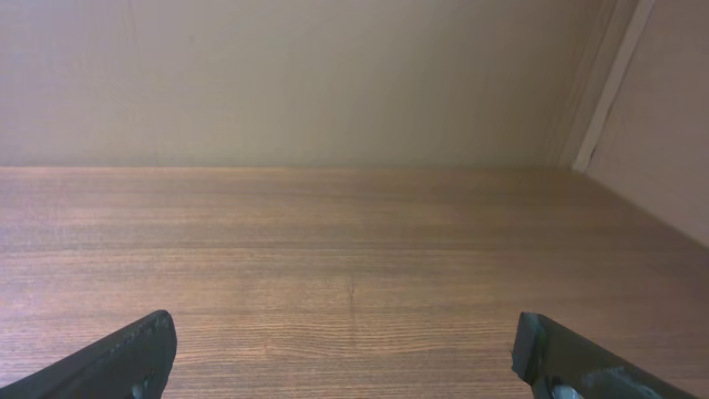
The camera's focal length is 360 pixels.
From the lens, the surface at (49, 150) is about 578 mm away.
From where the picture was taken, the surface at (459, 298) is about 362 mm away.
Comparing the surface at (596, 125) and the surface at (327, 296), the more distant object is the surface at (596, 125).
The surface at (151, 140) has a depth from the camera of 592 mm.
The camera is separated from the beige wall at (331, 77) by 580 mm.
